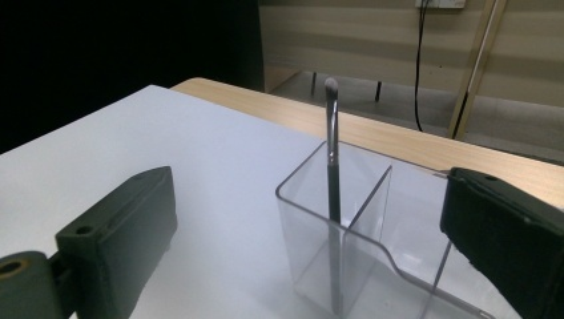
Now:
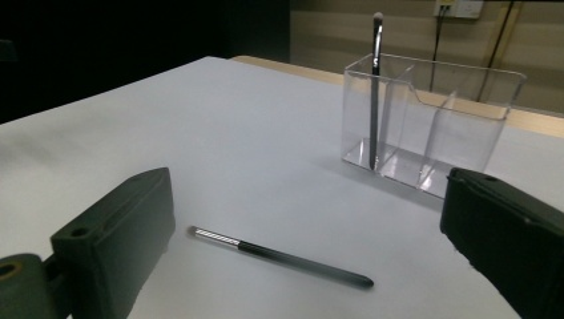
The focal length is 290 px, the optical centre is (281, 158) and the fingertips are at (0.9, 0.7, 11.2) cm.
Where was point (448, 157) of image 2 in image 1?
out of view
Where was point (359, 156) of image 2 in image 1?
[317, 295]
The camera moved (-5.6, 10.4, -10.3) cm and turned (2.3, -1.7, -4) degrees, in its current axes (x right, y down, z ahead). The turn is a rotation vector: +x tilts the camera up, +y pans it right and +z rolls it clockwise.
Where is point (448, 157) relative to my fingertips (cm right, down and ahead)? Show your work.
In image 1: out of view, so can't triangulate
Depth ≈ 23.1 cm
Right of the camera = (x − centre x) × depth / focal length = (448 − 281) × 23.1 / 290 = 13.3 cm
Down from the camera = (y − centre y) × depth / focal length = (157 − 158) × 23.1 / 290 = -0.1 cm
Offset = (right, down, depth) − fingertips = (13.3, -0.1, 23.1) − (0.9, 0.7, 11.2) = (12.4, -0.8, 11.9) cm
Is that point where the fingertips would close? no
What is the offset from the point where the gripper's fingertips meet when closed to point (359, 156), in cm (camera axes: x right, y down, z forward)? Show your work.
In image 1: (317, 295)
Lens distortion: small
Without the rotation = (317, 295) rotated by (-2.3, 1.7, 4) degrees = (316, 313)
Shift in y = 313 − 156 = 157 px
Pixels from centre = 313 − 158 = 155 px
Depth = (focal length × move down − pixels from centre × move ahead) / shift = (290 × 10.4 − 155 × (-10.3)) / 157 = (3016 − (-1596.5)) / 157 = 4612.5 / 157 = 29.4 cm
Right of the camera = (x − centre x) × depth / focal length = (359 − 281) × 29.4 / 290 = 7.9 cm
Down from the camera = (y − centre y) × depth / focal length = (156 − 158) × 29.4 / 290 = -0.2 cm
Offset = (right, down, depth) − fingertips = (7.9, -0.2, 29.4) − (0.9, 0.7, 11.2) = (7.0, -0.9, 18.2) cm
Is that point where the fingertips would close? no
